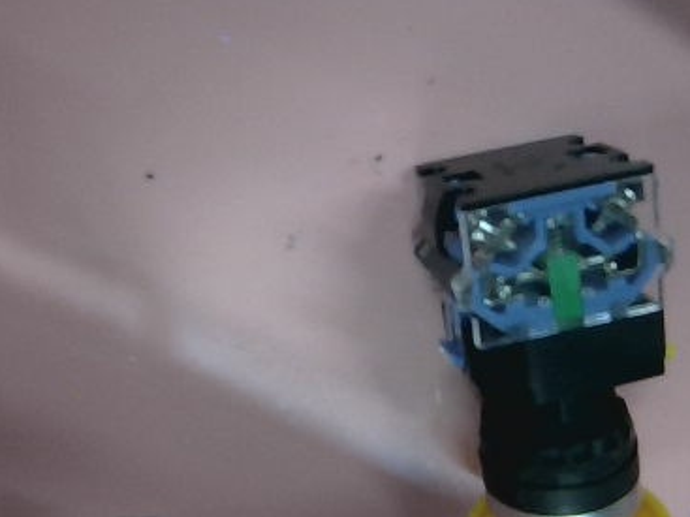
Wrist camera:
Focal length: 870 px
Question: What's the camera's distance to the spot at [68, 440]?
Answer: It's roughly 169 mm from the lens.

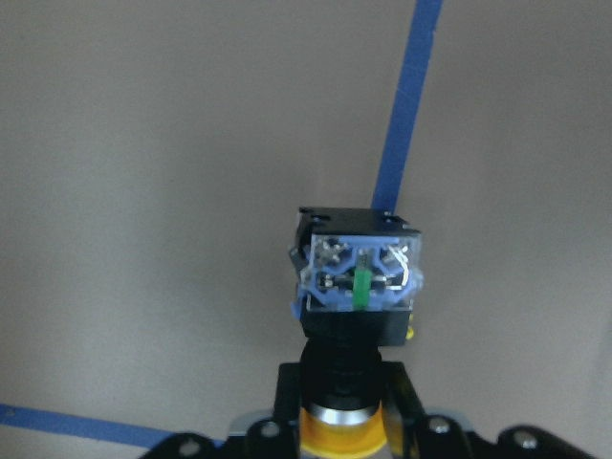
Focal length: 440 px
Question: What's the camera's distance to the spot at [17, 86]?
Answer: It's roughly 175 mm from the lens.

